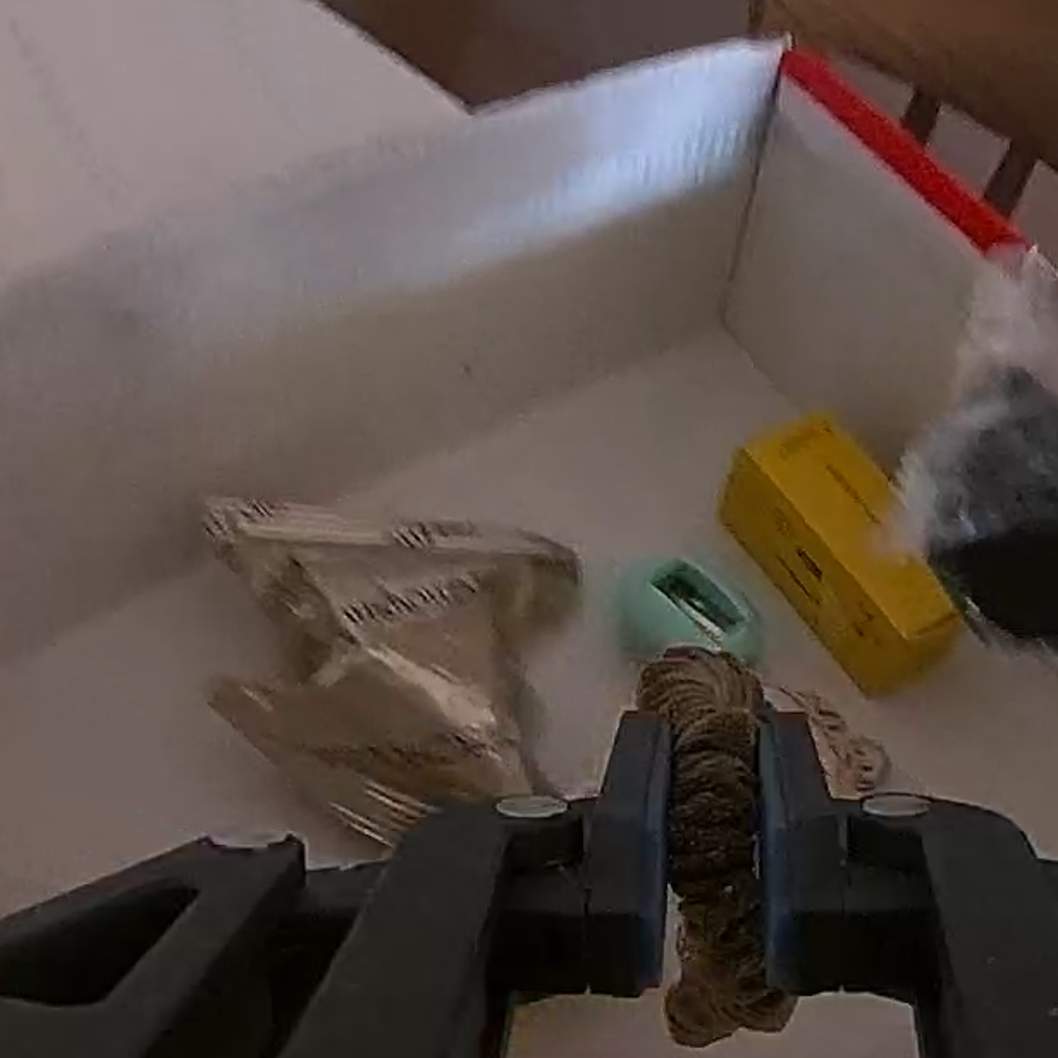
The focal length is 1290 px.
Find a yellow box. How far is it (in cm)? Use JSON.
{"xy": [804, 496], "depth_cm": 33.1}
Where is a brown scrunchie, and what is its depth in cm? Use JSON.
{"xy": [699, 690], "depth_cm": 14.9}
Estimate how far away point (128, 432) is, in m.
0.275
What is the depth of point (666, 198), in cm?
34.9
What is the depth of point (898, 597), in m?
0.317
